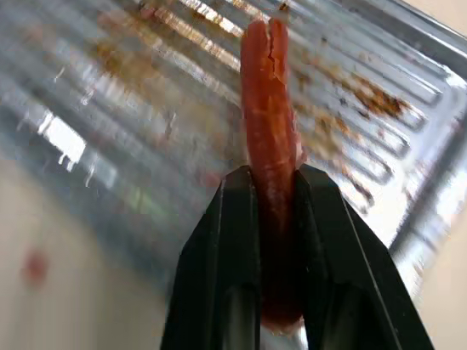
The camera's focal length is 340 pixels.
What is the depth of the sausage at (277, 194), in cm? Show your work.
Actual size ≈ 8.4 cm
Edge pixels: (260, 20), (290, 325)
Size in the image = √((290 − 260)² + (325 − 20)²) = 306 px
Depth = focal length × actual size / size in the image = 340 × 8.4 / 306 = 9.3 cm
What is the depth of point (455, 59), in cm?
14.4
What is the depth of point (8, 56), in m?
0.135
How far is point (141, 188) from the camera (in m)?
0.120
